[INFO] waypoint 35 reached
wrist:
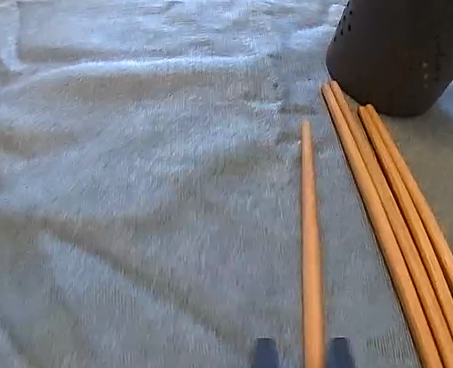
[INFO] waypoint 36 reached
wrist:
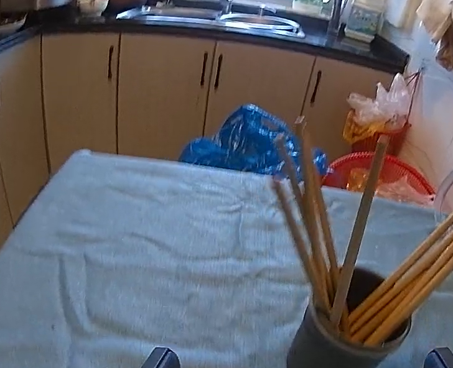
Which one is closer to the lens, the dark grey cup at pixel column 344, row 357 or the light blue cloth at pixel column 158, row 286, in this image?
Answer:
dark grey cup
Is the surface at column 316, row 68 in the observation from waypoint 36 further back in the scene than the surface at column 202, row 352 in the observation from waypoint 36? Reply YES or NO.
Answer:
YES
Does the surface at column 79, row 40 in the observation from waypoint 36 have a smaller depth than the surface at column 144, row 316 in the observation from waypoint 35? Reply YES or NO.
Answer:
NO
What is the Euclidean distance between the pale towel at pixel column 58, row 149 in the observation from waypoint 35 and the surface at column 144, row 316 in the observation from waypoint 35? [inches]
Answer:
4
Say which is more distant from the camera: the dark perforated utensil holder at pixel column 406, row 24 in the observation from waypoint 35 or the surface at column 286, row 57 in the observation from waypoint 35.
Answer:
surface at column 286, row 57 in the observation from waypoint 35
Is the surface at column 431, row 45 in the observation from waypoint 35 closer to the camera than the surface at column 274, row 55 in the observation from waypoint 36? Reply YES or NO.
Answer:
YES
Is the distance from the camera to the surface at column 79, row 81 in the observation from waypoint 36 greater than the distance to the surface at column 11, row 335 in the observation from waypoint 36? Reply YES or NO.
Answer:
YES
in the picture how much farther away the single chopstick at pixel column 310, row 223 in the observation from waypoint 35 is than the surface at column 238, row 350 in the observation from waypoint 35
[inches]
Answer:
1
